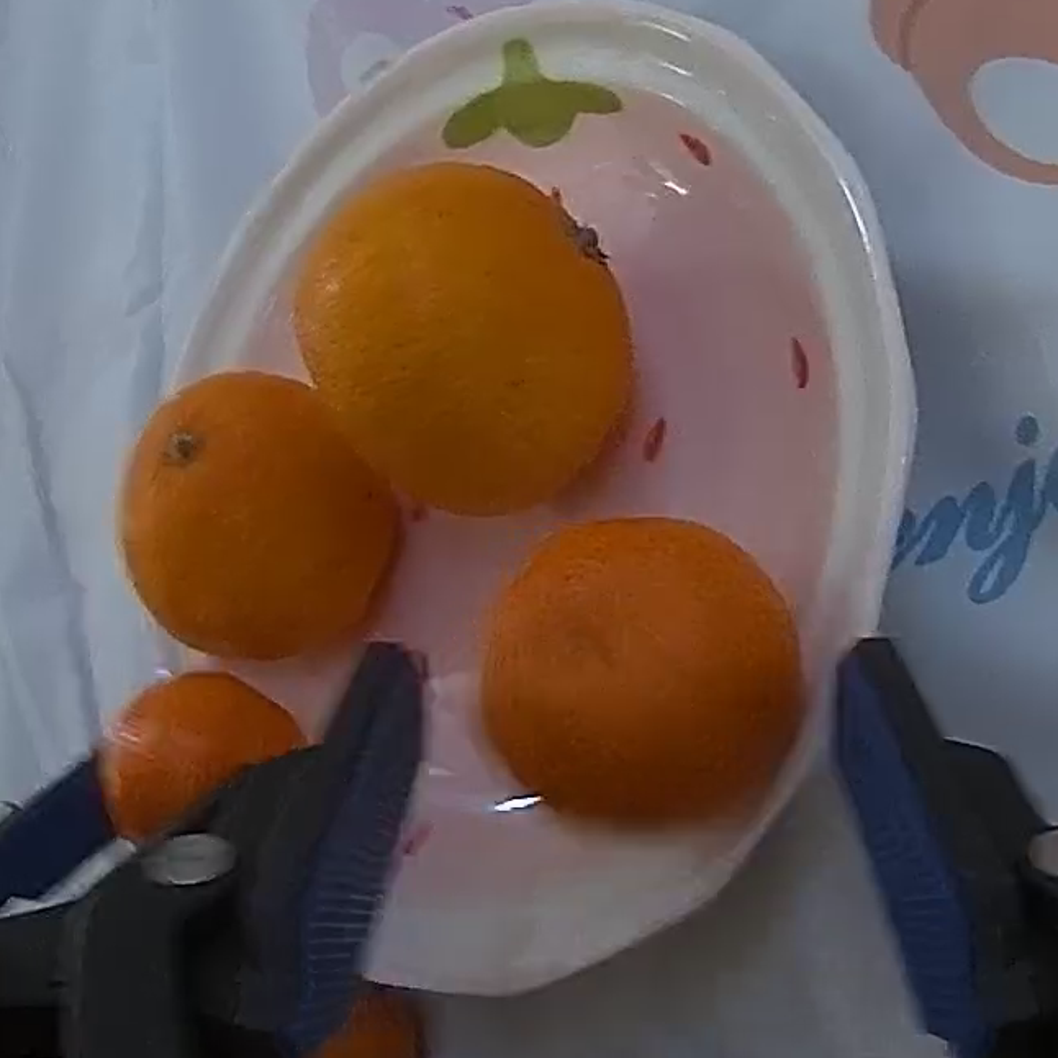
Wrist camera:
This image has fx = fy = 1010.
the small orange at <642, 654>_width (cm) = 4.0
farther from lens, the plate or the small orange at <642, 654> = plate
